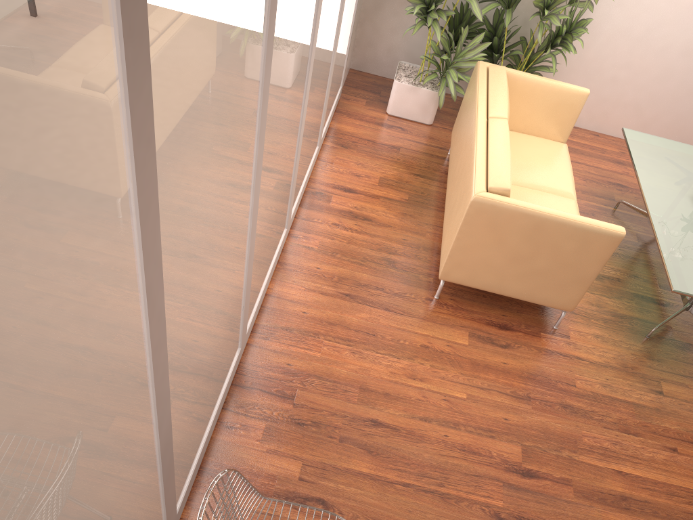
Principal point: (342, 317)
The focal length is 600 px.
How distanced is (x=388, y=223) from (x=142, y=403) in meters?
2.91

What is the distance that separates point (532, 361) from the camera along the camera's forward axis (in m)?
3.56

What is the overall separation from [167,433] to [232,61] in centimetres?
114

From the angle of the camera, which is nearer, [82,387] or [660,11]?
[82,387]

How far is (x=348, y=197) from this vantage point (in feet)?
14.2

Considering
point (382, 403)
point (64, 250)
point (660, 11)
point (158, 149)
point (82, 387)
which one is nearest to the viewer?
point (64, 250)

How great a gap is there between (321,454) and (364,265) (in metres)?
1.42

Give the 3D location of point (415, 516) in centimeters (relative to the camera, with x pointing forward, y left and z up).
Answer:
(277, -34, -92)

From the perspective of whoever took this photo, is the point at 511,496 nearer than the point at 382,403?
Yes

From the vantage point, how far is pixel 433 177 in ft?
15.5

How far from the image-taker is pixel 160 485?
2049mm

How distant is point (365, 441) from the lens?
118 inches

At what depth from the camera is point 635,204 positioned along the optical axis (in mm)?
4988

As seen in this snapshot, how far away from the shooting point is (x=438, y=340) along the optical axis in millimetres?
3543

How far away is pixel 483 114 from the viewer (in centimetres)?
384

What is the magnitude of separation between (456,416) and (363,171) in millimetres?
2209

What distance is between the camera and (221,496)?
182 cm

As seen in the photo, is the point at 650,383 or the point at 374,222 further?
the point at 374,222

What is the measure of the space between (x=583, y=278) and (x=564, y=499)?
49.9 inches

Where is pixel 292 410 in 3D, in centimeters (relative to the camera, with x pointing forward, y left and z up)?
(304, 25, -47)

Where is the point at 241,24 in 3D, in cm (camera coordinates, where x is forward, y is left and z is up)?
(162, 27, 79)

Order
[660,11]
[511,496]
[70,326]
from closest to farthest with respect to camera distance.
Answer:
[70,326] < [511,496] < [660,11]

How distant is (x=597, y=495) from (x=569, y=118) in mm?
2860
